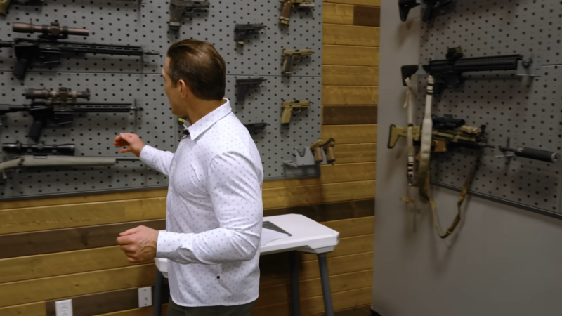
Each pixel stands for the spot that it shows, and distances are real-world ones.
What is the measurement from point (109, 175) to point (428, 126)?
166 centimetres

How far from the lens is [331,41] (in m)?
2.66

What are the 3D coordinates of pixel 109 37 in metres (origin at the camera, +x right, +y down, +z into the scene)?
(-0.86, -0.60, 2.16)

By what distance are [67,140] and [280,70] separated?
1.21 metres

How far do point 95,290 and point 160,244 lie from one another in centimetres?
123

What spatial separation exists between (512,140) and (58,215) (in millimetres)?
2187

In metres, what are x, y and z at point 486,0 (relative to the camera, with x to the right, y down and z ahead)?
(0.97, -0.75, 2.05)

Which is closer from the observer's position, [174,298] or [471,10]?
[174,298]

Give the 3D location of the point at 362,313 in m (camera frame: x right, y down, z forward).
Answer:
(0.56, 1.07, 2.97)

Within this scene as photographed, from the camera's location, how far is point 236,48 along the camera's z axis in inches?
95.5

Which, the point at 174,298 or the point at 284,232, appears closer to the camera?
the point at 174,298

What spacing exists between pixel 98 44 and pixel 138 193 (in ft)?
2.56

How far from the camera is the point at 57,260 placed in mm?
2182

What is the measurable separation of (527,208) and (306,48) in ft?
4.79

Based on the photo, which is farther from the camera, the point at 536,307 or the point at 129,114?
the point at 129,114

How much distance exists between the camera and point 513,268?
6.42 ft

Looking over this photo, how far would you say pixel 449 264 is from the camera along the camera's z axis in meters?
2.32

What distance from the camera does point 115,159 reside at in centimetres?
218

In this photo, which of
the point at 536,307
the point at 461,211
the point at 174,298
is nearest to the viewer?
the point at 174,298

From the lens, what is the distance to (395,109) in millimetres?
2680

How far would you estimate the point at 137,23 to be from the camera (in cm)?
220

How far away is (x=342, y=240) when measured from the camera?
285cm

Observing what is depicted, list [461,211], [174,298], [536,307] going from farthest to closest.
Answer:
[461,211] → [536,307] → [174,298]
